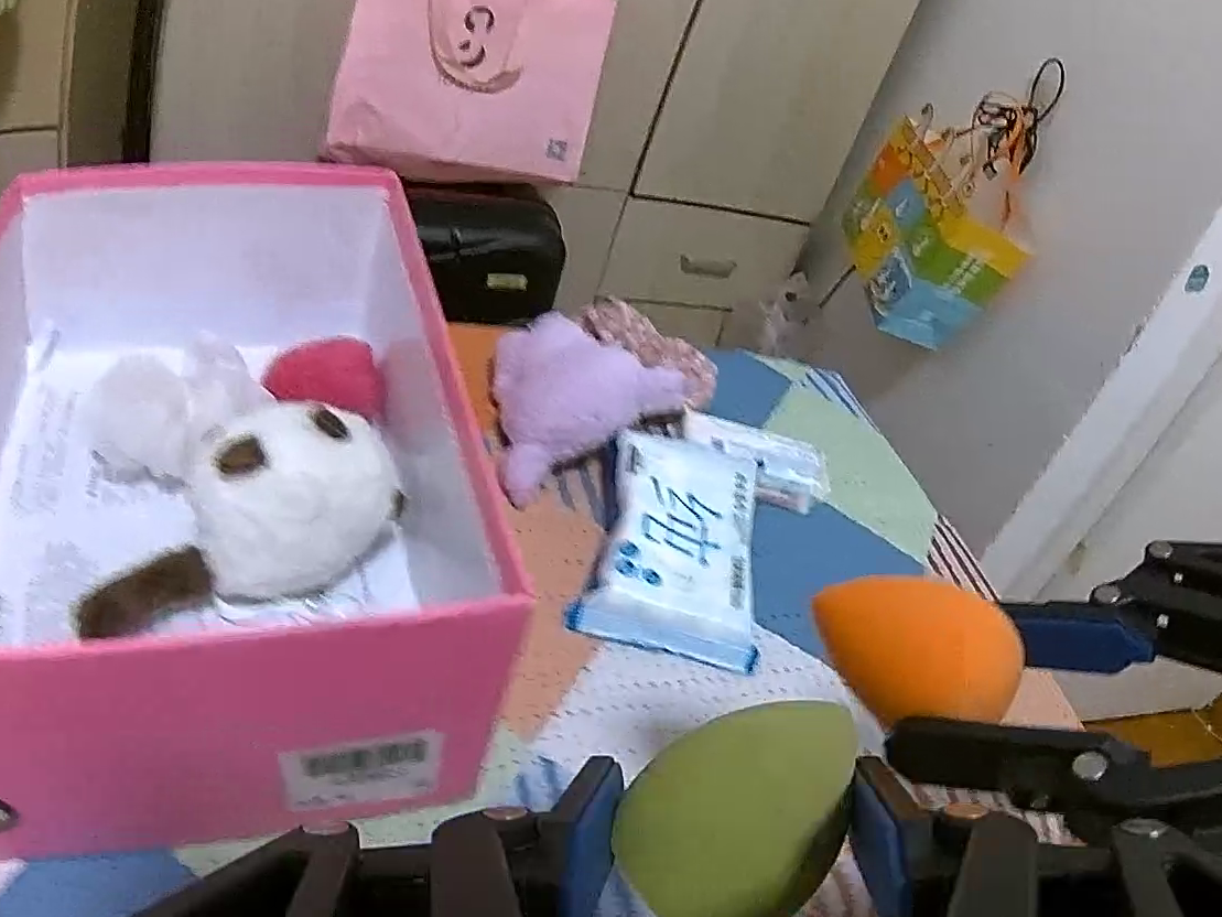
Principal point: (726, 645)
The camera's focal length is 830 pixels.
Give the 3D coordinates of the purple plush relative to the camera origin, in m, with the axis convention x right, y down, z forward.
-0.073, -0.091, 0.389
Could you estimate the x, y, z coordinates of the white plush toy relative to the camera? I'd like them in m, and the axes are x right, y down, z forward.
-0.151, -0.024, 0.264
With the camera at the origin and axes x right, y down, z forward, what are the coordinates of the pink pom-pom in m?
-0.186, -0.097, 0.339
